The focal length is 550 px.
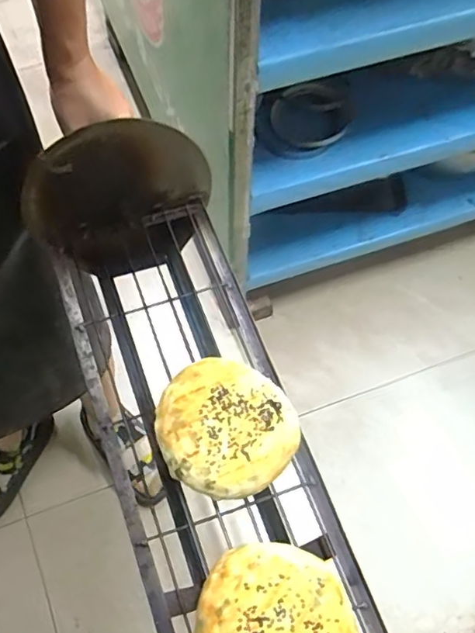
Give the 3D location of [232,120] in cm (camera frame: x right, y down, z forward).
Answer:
(-0.6, -25.2, 78.3)

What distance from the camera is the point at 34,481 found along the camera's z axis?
1.054 m

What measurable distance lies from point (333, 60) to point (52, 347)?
2.086 ft

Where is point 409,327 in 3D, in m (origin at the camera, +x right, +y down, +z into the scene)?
(0.399, 0.032, 1.278)

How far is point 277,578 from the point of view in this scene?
358 mm

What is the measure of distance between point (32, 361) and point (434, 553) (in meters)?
0.834

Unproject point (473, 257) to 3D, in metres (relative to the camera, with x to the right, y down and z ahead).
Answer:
(0.580, -0.135, 1.385)

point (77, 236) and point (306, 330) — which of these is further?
point (306, 330)

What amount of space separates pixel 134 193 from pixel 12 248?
0.146 metres

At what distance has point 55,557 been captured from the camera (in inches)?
38.76

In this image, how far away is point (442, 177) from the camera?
1184mm

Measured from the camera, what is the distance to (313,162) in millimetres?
952

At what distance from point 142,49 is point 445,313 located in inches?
33.81

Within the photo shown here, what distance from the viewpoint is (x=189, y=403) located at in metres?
0.432

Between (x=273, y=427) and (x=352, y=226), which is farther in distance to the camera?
(x=352, y=226)

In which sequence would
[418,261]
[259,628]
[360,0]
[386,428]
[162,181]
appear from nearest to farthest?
1. [259,628]
2. [162,181]
3. [360,0]
4. [386,428]
5. [418,261]

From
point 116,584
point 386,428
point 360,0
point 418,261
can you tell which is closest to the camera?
point 360,0

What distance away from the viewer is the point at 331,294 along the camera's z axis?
4.217ft

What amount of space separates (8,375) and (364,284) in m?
0.871

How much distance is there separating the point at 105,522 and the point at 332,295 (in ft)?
2.323

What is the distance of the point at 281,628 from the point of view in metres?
0.339

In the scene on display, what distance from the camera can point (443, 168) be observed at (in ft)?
3.830

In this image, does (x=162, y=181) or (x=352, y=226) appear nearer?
(x=162, y=181)
